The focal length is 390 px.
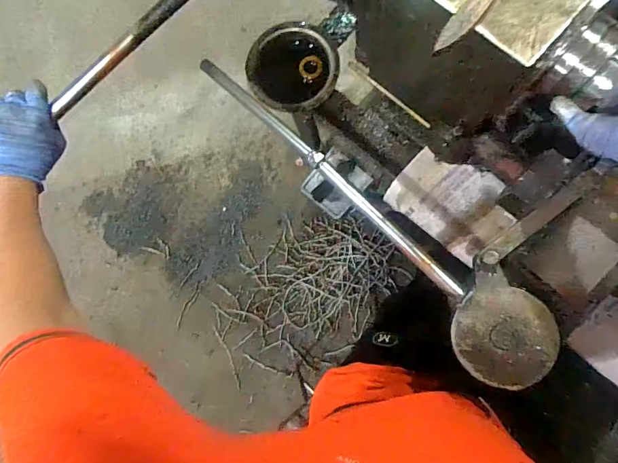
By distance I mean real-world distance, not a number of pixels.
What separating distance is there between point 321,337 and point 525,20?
1.119 m

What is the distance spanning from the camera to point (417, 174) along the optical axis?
1.884 feet

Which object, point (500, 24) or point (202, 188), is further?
point (202, 188)

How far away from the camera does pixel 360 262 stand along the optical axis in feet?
4.138

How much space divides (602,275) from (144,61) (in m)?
1.592

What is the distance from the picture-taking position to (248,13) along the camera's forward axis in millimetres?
1489

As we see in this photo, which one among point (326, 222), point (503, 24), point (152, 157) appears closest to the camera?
point (503, 24)

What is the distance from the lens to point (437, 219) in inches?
23.19

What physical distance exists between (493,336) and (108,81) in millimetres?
1565

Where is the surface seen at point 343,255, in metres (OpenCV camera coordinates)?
(0.114, 0.079, 1.269)

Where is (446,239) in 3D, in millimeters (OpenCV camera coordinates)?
(211, 13, 596)

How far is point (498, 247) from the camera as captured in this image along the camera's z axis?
0.392 m

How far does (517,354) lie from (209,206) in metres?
1.160

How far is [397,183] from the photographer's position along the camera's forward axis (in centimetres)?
60.7

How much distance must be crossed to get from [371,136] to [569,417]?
51.4 centimetres

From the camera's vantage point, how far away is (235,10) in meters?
1.480

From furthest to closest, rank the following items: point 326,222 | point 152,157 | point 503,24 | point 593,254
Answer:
point 152,157
point 326,222
point 593,254
point 503,24

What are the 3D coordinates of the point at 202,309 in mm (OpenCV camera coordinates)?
(-368, 268, 1339)

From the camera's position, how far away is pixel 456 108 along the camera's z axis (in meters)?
0.511

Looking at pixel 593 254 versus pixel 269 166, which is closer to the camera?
pixel 593 254

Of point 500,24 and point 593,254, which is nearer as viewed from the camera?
point 500,24

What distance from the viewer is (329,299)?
128.2 centimetres

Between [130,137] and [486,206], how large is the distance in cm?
134.3
